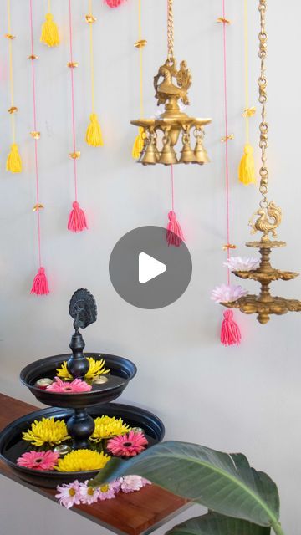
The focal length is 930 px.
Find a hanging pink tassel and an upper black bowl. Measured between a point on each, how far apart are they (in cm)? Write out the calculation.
Hanging pink tassel: pixel (230, 330), depth ≈ 182.4 cm
Upper black bowl: pixel (83, 398), depth ≈ 177.4 cm
Offset across the image ≈ 31.1 cm
Depth offset = 182.4 - 177.4 = 5.0 cm
Distance = sqrt(offset across the image^2 + depth offset^2) = sqrt(31.1^2 + 5.0^2) = 31.5 cm
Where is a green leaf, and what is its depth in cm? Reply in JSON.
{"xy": [204, 479], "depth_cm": 146.8}
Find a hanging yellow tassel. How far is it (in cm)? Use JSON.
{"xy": [247, 166], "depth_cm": 176.4}
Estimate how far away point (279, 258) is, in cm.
176.5
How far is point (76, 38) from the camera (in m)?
2.06
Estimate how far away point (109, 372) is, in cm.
199.0
